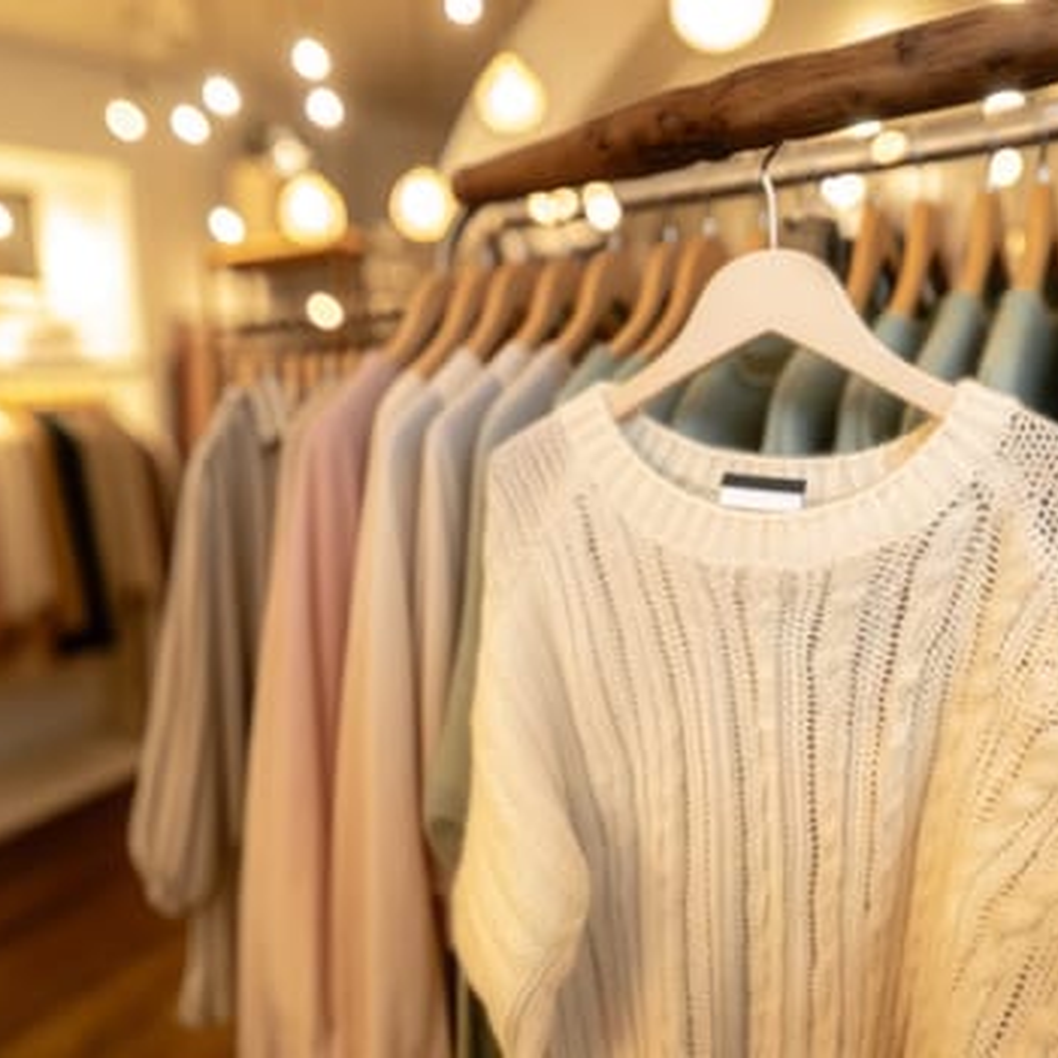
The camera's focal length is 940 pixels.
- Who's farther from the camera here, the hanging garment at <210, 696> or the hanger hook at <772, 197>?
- The hanging garment
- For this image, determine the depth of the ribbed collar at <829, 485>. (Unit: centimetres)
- About 67.1 centimetres
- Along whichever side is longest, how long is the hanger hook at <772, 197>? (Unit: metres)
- About 0.075 metres
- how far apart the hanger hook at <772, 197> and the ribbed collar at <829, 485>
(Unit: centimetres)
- About 21.6 centimetres
